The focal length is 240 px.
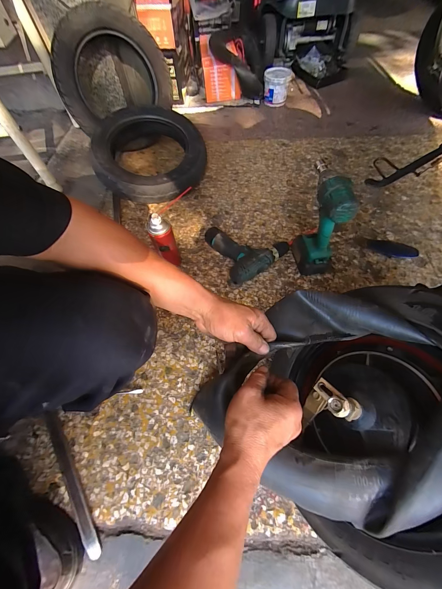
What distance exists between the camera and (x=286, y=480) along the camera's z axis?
29.4cm

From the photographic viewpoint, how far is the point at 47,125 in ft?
3.19

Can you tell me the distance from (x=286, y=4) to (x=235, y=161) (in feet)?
2.86

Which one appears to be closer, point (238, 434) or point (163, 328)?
point (238, 434)

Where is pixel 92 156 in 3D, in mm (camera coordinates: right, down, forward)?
(-407, -440, 756)

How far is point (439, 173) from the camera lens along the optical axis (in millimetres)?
834

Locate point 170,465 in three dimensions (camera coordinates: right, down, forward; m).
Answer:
(-0.098, 0.331, 0.459)

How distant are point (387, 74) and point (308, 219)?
1102 mm

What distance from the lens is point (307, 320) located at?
363 mm

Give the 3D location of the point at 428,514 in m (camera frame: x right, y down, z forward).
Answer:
(0.212, 0.225, 0.243)

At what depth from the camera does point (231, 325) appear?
1.024 feet

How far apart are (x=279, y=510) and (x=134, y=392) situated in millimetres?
352

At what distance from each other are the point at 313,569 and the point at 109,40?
1460 mm

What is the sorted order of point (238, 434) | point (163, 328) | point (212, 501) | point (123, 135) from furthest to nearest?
point (123, 135), point (163, 328), point (238, 434), point (212, 501)

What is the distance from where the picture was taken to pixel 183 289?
32.4 cm

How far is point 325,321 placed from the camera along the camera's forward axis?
0.38 meters

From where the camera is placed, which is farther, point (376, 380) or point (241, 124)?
point (241, 124)

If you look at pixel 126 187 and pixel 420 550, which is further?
pixel 126 187

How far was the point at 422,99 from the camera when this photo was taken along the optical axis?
101.1cm

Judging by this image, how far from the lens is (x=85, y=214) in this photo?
0.942 ft

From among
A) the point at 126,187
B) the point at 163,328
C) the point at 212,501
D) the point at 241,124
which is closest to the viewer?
the point at 212,501

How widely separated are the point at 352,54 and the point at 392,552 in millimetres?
1853

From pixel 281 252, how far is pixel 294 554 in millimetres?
626
